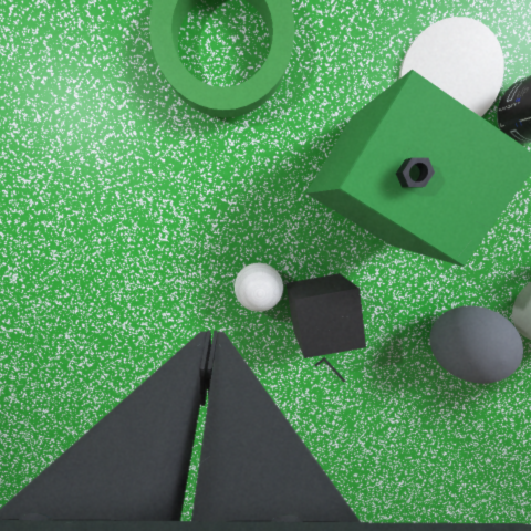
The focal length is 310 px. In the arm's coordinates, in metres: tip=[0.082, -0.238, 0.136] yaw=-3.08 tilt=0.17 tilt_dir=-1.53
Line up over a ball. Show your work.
Ball: pixel (258, 287)
Spot straight below the gripper: (230, 259)
Error right in the image ≈ 0.024 m
Error up in the image ≈ -0.015 m
Image right, in the arm's axes = (cos(yaw), sin(yaw)) = (cos(-3.08), sin(-3.08)) = (-0.998, -0.062)
Image up, in the arm's axes = (-sin(yaw), cos(yaw)) = (0.062, -0.998)
Move = error right × image right + error up × image up = 0.024 × (-0.998, -0.062) + (-0.015) × (0.062, -0.998) = (-0.025, 0.013) m
Target = tip + move = (0.082, -0.238) + (-0.025, 0.013) = (0.057, -0.225) m
Distance to move = √((-0.025)² + 0.013²) = 0.028 m
Lined up before the move (within 0.02 m)? 0.028 ≥ 0.02, so no
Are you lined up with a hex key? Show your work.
Hex key: pixel (331, 367)
Spot straight below the gripper: (230, 259)
Error right in the image ≈ 0.104 m
Error up in the image ≈ -0.108 m
Image right, in the arm's axes = (cos(yaw), sin(yaw)) = (cos(-3.08), sin(-3.08)) = (-0.998, -0.062)
Image up, in the arm's axes = (-sin(yaw), cos(yaw)) = (0.062, -0.998)
Move = error right × image right + error up × image up = 0.104 × (-0.998, -0.062) + (-0.108) × (0.062, -0.998) = (-0.110, 0.101) m
Target = tip + move = (0.082, -0.238) + (-0.110, 0.101) = (-0.028, -0.137) m
Distance to move = √((-0.110)² + 0.101²) = 0.149 m
Lined up (within 0.02 m)? 0.149 ≥ 0.02, so no
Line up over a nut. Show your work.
Nut: pixel (423, 173)
Spot straight below the gripper: (230, 259)
Error right in the image ≈ 0.114 m
Error up in the image ≈ 0.073 m
Image right, in the arm's axes = (cos(yaw), sin(yaw)) = (cos(-3.08), sin(-3.08)) = (-0.998, -0.062)
Image up, in the arm's axes = (-sin(yaw), cos(yaw)) = (0.062, -0.998)
Move = error right × image right + error up × image up = 0.114 × (-0.998, -0.062) + 0.073 × (0.062, -0.998) = (-0.109, -0.080) m
Target = tip + move = (0.082, -0.238) + (-0.109, -0.080) = (-0.027, -0.318) m
Distance to move = √((-0.109)² + (-0.080)²) = 0.135 m
Lined up before the move (within 0.02 m)? 0.135 ≥ 0.02, so no
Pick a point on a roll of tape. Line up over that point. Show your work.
Roll of tape: pixel (218, 97)
Spot straight below the gripper: (230, 259)
Error right in the image ≈ -0.011 m
Error up in the image ≈ 0.132 m
Image right, in the arm's axes = (cos(yaw), sin(yaw)) = (cos(-3.08), sin(-3.08)) = (-0.998, -0.062)
Image up, in the arm's axes = (-sin(yaw), cos(yaw)) = (0.062, -0.998)
Move = error right × image right + error up × image up = -0.011 × (-0.998, -0.062) + 0.132 × (0.062, -0.998) = (0.019, -0.131) m
Target = tip + move = (0.082, -0.238) + (0.019, -0.131) = (0.101, -0.369) m
Distance to move = √(0.019² + (-0.131)²) = 0.132 m
Lined up before the move (within 0.02 m)? 0.132 ≥ 0.02, so no
